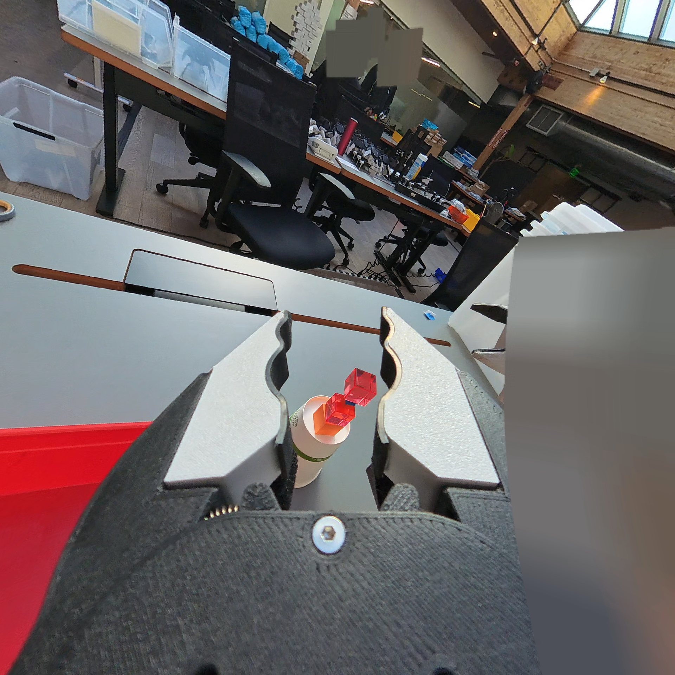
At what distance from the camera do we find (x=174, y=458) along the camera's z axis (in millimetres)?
67

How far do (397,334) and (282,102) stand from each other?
1.589 metres

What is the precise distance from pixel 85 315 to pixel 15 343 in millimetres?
74

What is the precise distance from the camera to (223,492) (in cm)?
6.3

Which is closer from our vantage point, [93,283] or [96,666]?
[96,666]

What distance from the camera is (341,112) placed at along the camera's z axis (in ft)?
7.270

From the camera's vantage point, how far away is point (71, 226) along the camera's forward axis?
0.468 metres

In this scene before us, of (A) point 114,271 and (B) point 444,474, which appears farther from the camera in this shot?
(A) point 114,271

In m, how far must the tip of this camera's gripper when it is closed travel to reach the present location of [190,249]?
0.539

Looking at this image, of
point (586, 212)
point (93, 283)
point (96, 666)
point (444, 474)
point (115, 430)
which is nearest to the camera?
point (96, 666)

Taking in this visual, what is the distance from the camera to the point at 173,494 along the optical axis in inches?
2.38

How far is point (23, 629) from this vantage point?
21.0cm

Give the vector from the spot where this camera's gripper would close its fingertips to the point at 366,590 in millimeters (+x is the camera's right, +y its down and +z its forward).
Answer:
(5, 53, -109)

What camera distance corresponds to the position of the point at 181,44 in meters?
1.212

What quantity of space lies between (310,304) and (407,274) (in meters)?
2.727

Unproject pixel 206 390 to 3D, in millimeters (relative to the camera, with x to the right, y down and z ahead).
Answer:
(-40, 16, 86)

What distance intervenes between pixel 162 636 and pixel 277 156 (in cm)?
165.2

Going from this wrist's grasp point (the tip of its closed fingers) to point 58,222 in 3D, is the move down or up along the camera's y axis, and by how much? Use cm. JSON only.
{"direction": "up", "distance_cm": 17.3}

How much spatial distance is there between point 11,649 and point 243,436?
31.6 centimetres

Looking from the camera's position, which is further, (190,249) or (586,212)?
(586,212)

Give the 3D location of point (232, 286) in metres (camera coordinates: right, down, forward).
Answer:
(-0.208, -0.100, 0.560)

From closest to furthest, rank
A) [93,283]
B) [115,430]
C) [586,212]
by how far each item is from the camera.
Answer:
[115,430]
[93,283]
[586,212]

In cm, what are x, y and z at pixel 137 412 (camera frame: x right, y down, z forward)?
(-24.0, 9.0, 33.9)

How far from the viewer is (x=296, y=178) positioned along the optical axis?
5.019ft

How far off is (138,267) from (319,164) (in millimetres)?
1422

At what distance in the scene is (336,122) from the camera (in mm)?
1905

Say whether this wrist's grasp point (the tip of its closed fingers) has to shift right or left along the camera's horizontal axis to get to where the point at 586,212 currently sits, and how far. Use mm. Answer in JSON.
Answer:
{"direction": "right", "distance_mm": 569}
